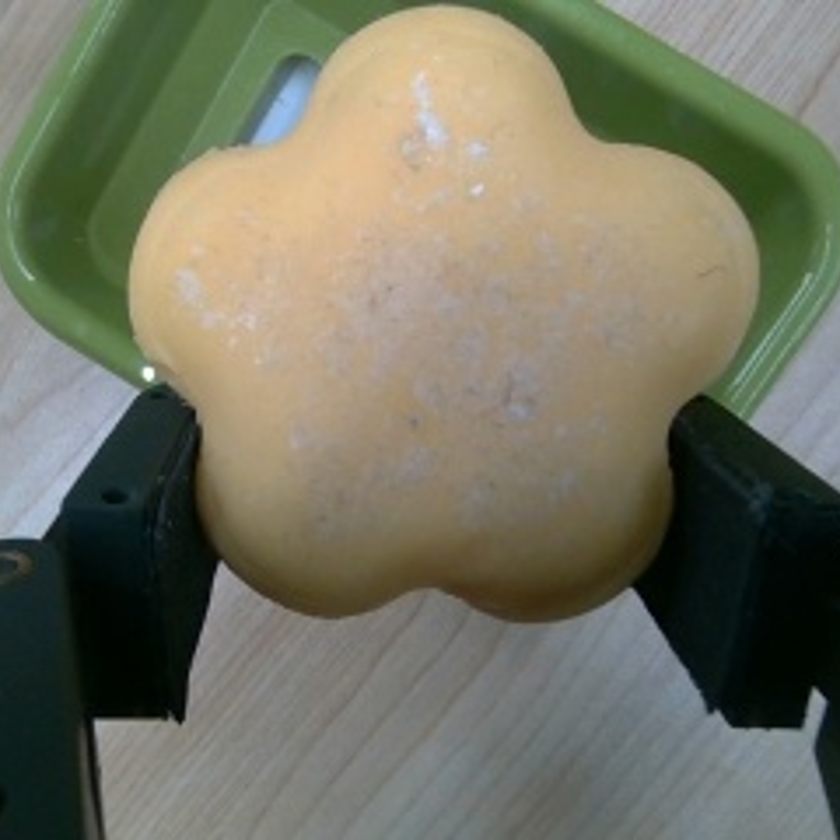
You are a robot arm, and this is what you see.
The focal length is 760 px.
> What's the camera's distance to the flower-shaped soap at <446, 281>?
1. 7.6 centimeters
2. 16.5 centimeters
1
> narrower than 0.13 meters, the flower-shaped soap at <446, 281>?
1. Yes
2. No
1
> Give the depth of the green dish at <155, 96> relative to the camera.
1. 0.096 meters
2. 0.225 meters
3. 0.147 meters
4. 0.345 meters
3
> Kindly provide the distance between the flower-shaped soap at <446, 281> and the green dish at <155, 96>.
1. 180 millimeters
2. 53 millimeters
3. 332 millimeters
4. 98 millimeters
4
